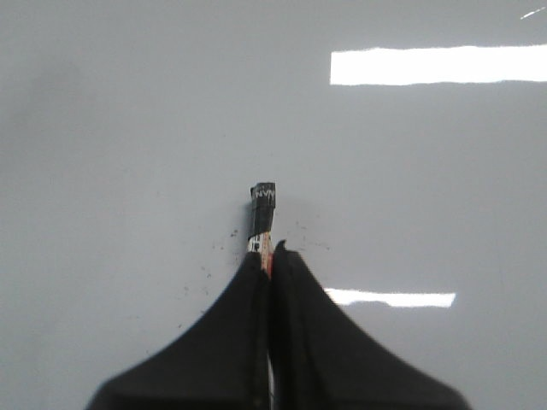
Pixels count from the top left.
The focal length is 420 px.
1. is the surface at <264, 114> further away than 20cm from cam
Answer yes or no.
Yes.
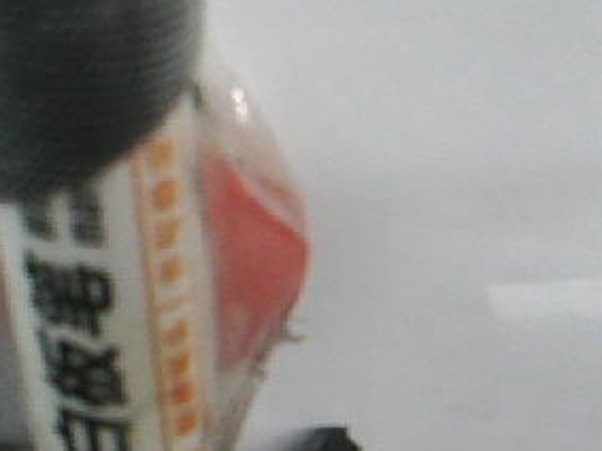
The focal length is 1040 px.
2. is the surface at <428, 303> further away than 6cm from cam
Answer yes or no.
Yes.
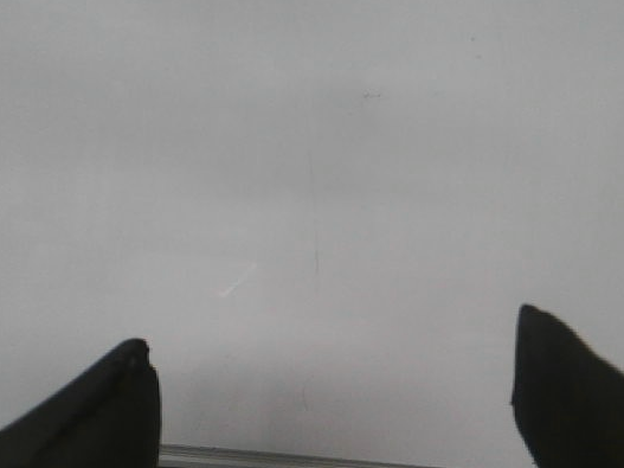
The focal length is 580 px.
3. is the surface at <547, 167> further away than 20cm from cam
Answer yes or no.
Yes.
